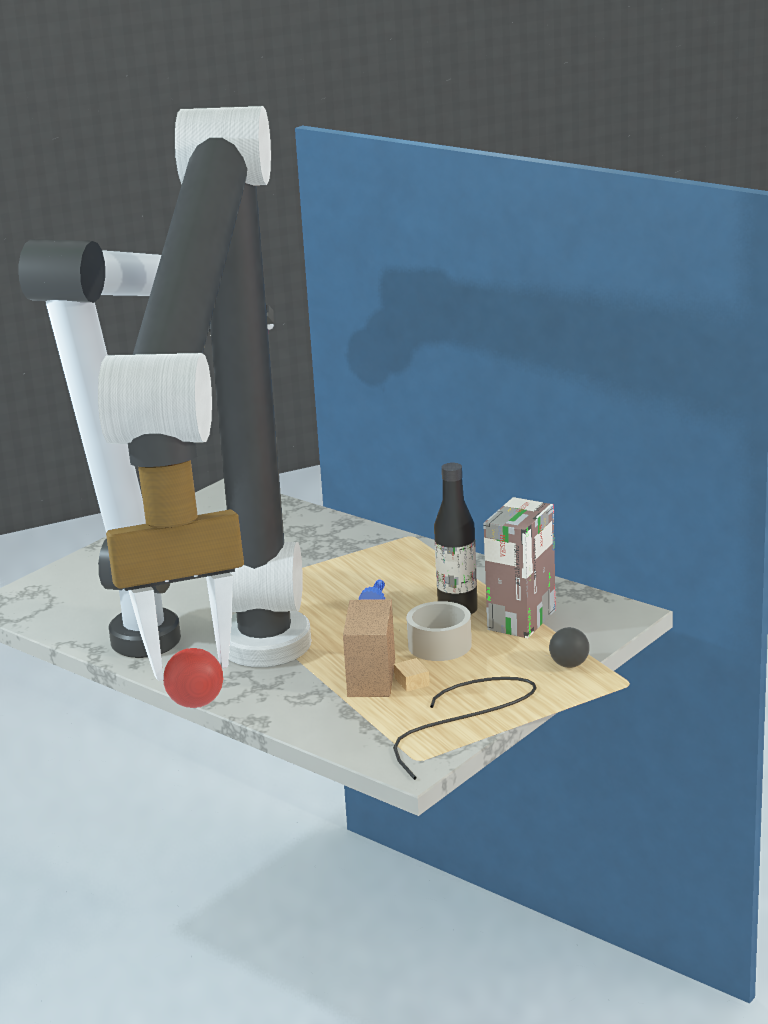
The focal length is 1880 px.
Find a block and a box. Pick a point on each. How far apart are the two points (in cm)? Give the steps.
Block: pixel (411, 674), depth ≈ 260.4 cm
Box: pixel (519, 567), depth ≈ 268.4 cm
Difference in the image plane ≈ 21.3 cm
Depth difference = 268.4 - 260.4 = 8.0 cm
Distance = √(difference in the image plane² + depth difference²) = √(21.3² + 8.0²) = 22.8 cm
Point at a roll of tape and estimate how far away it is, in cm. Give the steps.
Position in the image: (439, 631)
Edges: (407, 631), (470, 631)
Span in pixels = 470 - 407 = 63 px
True span ≈ 9.0 cm
Depth = focal length × true span / span in pixels = 1880 × 9.0 / 63 = 268.6 cm
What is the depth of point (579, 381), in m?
3.069
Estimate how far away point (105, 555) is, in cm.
270.2
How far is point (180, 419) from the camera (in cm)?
208.0
